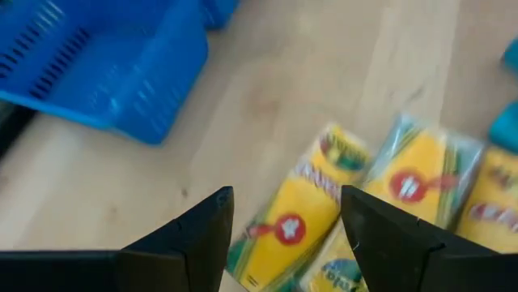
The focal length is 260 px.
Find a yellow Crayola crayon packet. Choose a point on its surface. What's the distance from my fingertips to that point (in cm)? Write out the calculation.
Where the fingertips would meet: pixel (285, 194), depth ~ 11.0 cm
Yellow Crayola crayon packet: pixel (283, 236), depth ~ 12.6 cm
Forward = object depth - fingertip depth = 12.6 - 11.0 = 1.6 cm
Right of the fingertips ~ 0.1 cm
Down from the fingertips ~ 2.3 cm
Total distance = sqrt(forward**2 + right**2 + down**2) = sqrt(1.6**2 + 0.1**2 + 2.3**2) = 2.8 cm
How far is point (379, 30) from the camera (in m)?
0.19
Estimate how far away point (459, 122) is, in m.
0.15
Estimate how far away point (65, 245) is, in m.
0.17
